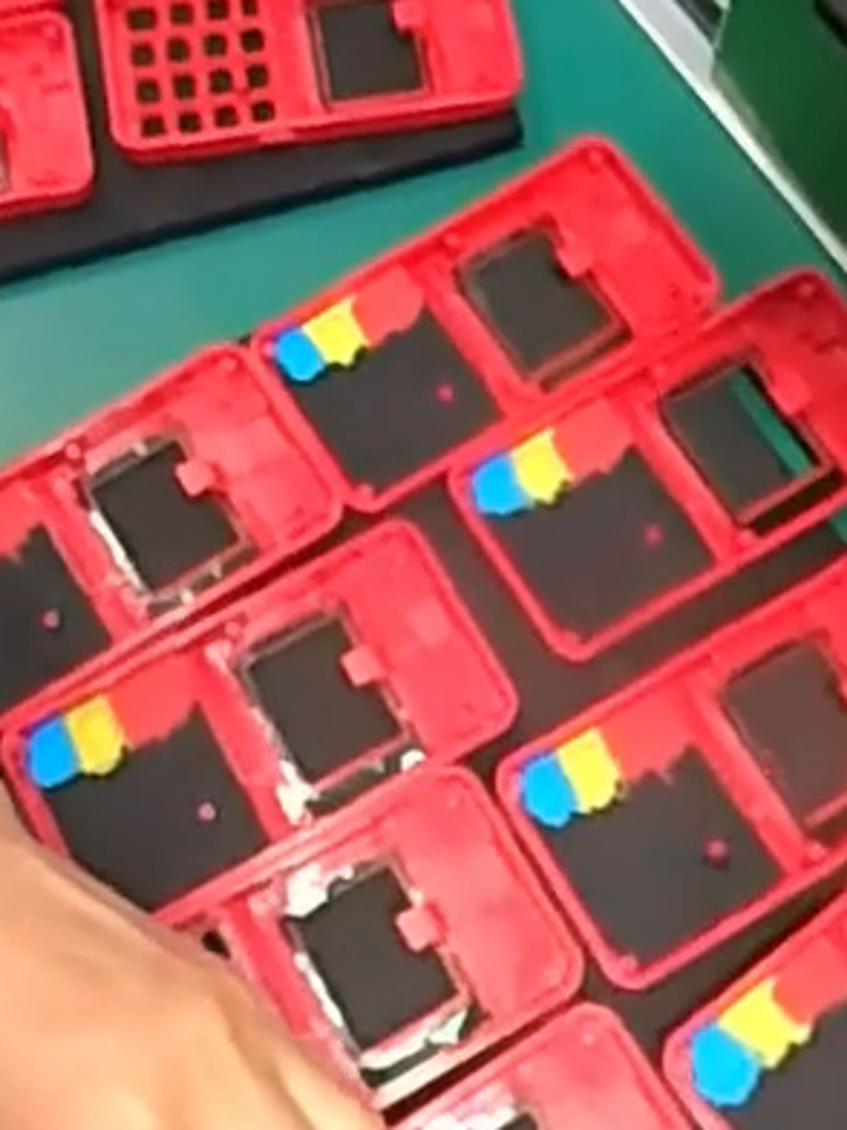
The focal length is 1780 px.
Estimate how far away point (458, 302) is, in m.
0.490
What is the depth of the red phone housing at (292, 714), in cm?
45.4
